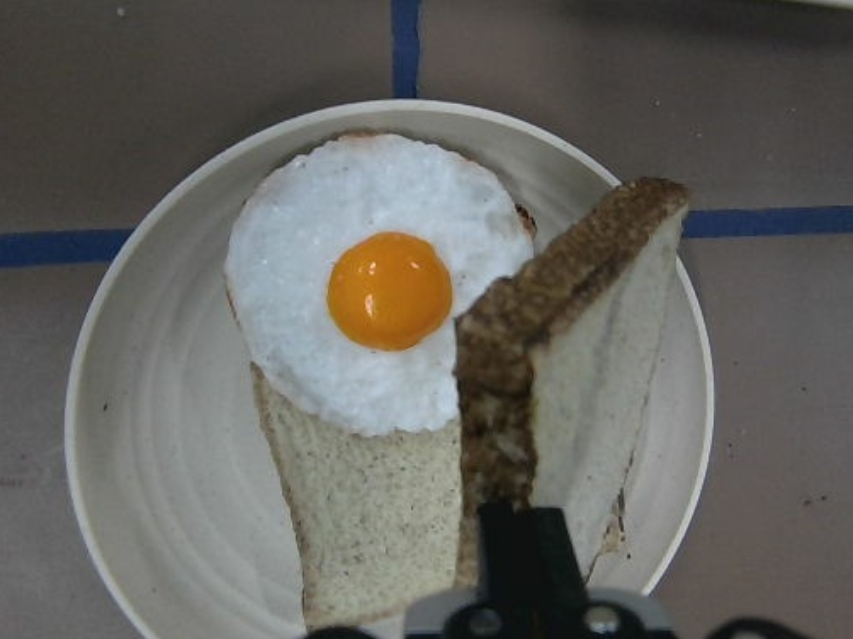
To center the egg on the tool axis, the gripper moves 34 millimetres left and 47 millimetres up.
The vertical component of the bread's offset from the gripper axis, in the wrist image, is 42 millimetres up.
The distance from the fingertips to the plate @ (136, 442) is 133 millimetres.
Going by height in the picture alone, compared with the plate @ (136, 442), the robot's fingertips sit lower.
